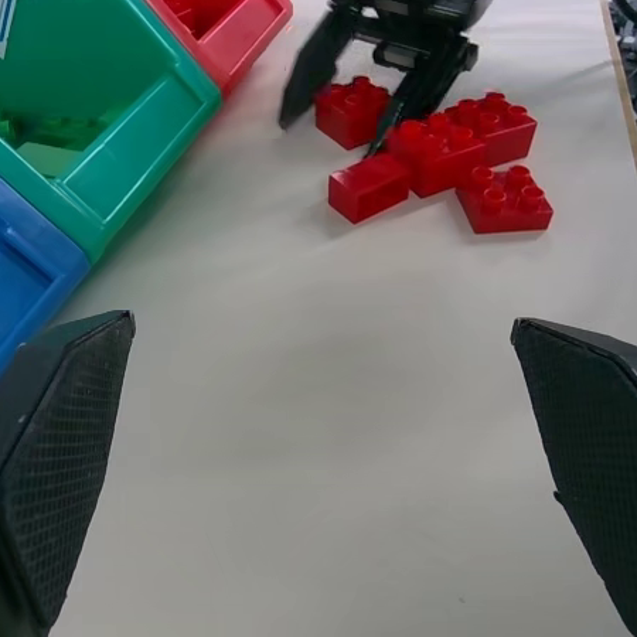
Looking at the red block @ (501, 201), how wide is it?
Answer: ~33 mm.
